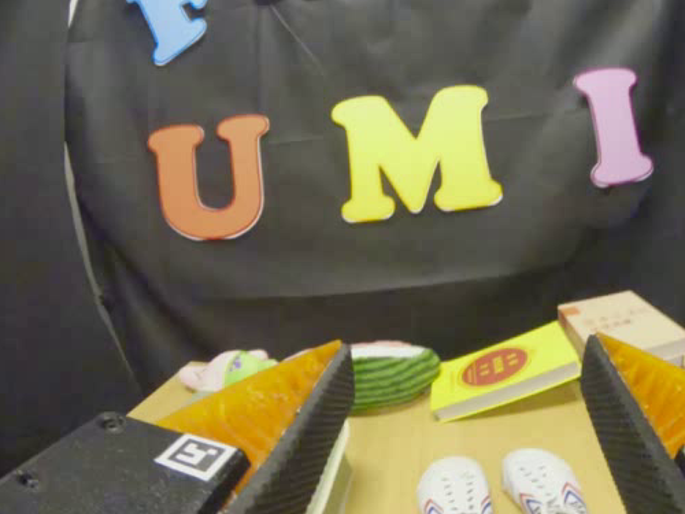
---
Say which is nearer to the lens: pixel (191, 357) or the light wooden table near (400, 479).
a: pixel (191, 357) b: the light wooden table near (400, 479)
b
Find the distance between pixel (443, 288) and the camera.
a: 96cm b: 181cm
a
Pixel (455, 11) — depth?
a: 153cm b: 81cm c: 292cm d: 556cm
b
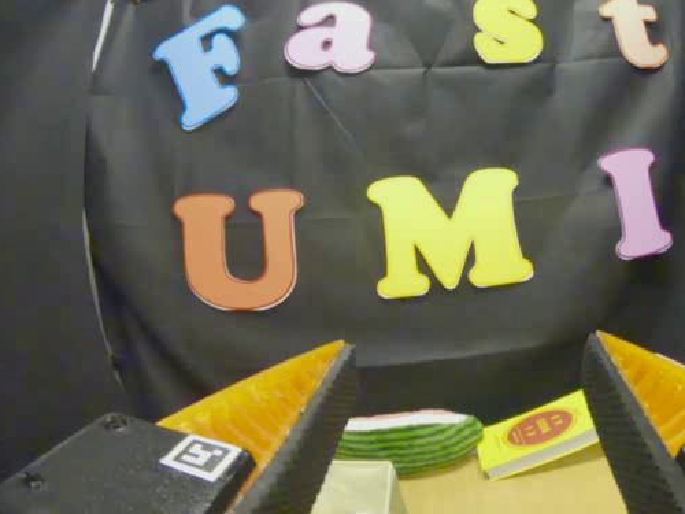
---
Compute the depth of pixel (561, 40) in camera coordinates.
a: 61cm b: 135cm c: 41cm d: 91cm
d
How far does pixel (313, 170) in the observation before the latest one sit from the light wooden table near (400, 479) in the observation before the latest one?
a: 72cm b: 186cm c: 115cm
a
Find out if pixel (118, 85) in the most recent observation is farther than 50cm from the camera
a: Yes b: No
a
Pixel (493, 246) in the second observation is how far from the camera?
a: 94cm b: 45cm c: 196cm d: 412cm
a
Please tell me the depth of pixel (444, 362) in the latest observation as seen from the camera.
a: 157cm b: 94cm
b
